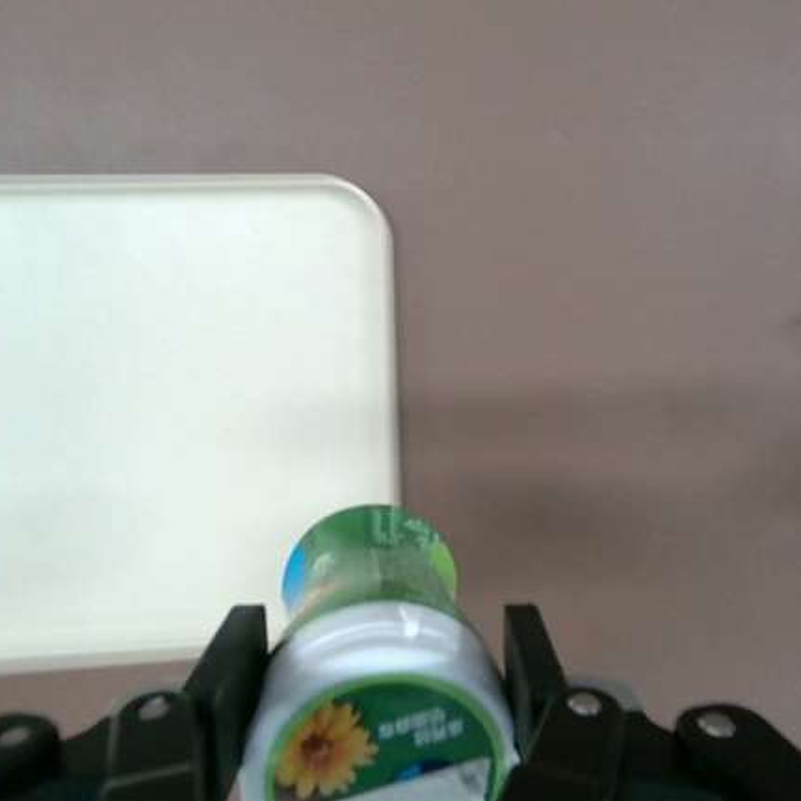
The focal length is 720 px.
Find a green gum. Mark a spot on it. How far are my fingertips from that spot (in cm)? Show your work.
Where the fingertips would meet: pixel (387, 630), depth ≈ 15.5 cm
Green gum: pixel (372, 699), depth ≈ 13.2 cm
Ahead = object depth - fingertip depth = 13.2 - 15.5 = -2.3 cm
Right of the fingertips ≈ -0.1 cm
Down from the fingertips ≈ 0.5 cm
Total distance = sqrt(ahead^2 + right^2 + down^2) = sqrt((-2.3)^2 + (-0.1)^2 + 0.5^2) = 2.4 cm
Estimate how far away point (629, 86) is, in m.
0.40
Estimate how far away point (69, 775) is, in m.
0.10
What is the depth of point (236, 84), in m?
0.38
